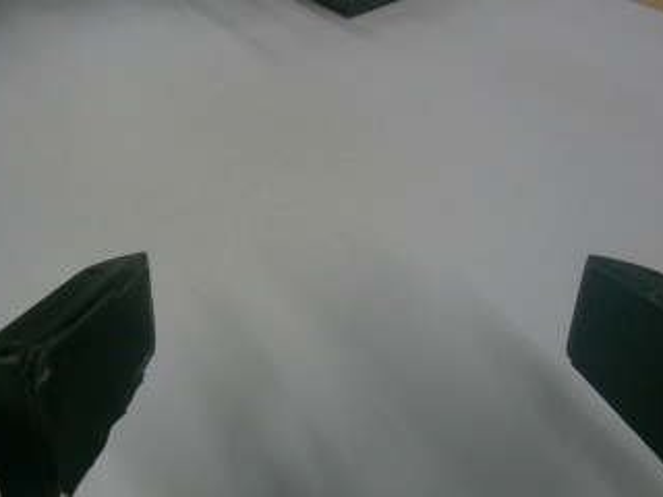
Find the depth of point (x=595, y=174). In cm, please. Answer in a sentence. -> Point (x=595, y=174) has a depth from the camera of 21.8 cm.
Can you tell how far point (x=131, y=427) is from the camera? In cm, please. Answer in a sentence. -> Point (x=131, y=427) lies at roughly 13.7 cm from the camera.
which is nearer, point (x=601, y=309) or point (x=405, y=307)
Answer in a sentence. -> Comparing point (x=601, y=309) with point (x=405, y=307), the nearer to the camera is point (x=601, y=309).
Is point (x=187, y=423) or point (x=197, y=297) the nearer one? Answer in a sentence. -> Looking at point (x=187, y=423) and point (x=197, y=297), what sits nearer the lens is point (x=187, y=423).
